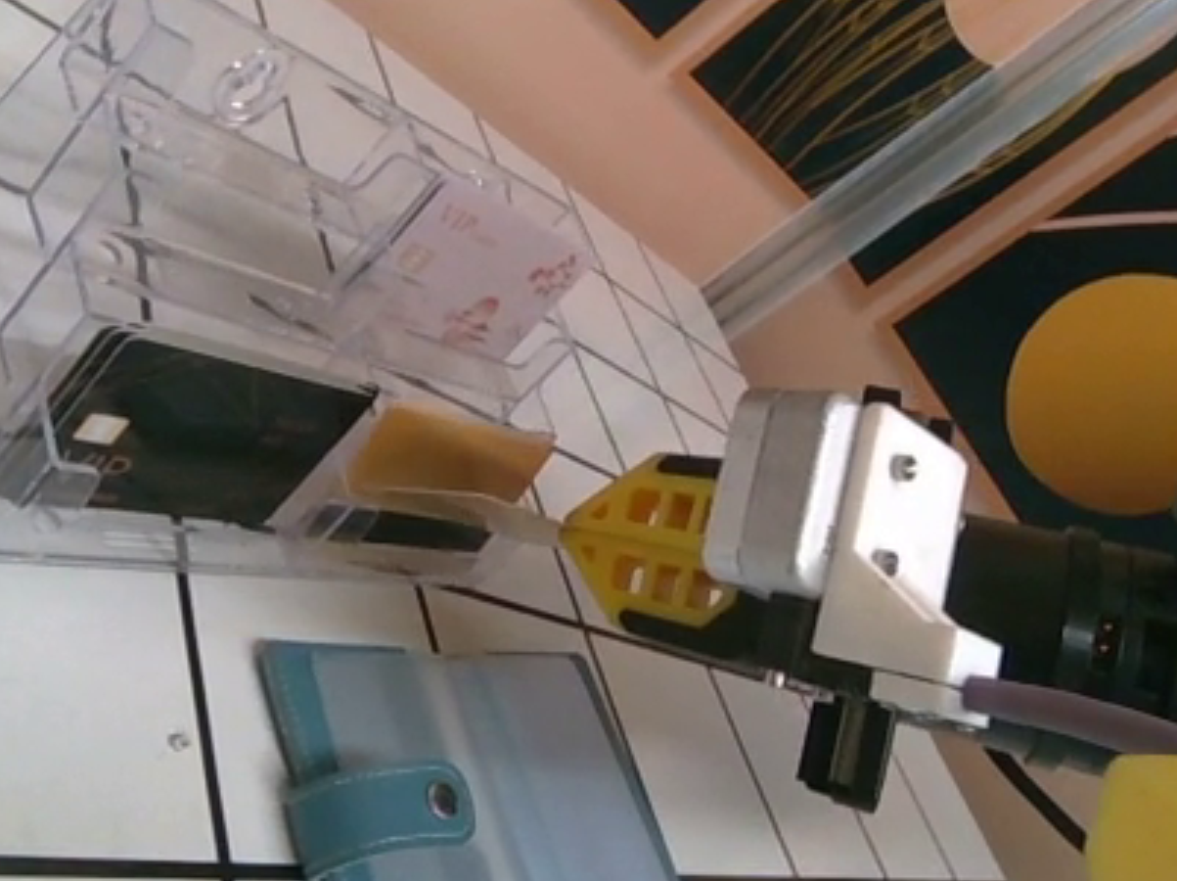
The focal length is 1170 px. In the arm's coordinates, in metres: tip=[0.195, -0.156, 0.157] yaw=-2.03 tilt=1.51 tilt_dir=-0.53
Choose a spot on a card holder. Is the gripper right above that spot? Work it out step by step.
Card holder: at (474, 832)
Spot straight below the gripper: below the picture
Offset right in the picture: about 0.119 m
Offset up in the picture: about 0.123 m
Picture right, in the arm's axes = (cos(yaw), sin(yaw)) = (cos(-2.03), sin(-2.03)) = (-0.443, -0.896)
Picture up, in the arm's axes = (-sin(yaw), cos(yaw)) = (0.896, -0.443)
Move = offset right * picture right + offset up * picture up = 0.119 * (-0.443, -0.896) + 0.123 * (0.896, -0.443) = (0.057, -0.161) m
Target = tip + move = (0.195, -0.156) + (0.057, -0.161) = (0.252, -0.317) m
Distance to move = sqrt(0.057^2 + (-0.161)^2) = 0.171 m
Lined up (within 0.02 m)? 0.171 >= 0.02, so no
